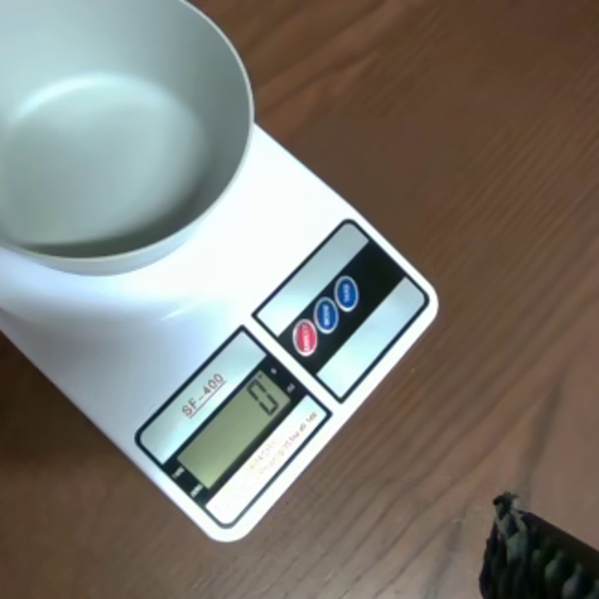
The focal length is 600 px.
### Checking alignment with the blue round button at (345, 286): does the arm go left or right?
right

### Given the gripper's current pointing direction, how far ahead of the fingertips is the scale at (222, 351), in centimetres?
15.7 cm

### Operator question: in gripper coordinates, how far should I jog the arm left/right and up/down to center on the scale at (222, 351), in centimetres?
right by 0.1 cm, down by 4.9 cm

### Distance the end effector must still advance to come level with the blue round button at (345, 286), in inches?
7.2 in

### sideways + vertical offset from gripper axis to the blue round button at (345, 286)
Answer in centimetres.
right by 5.7 cm, down by 3.0 cm

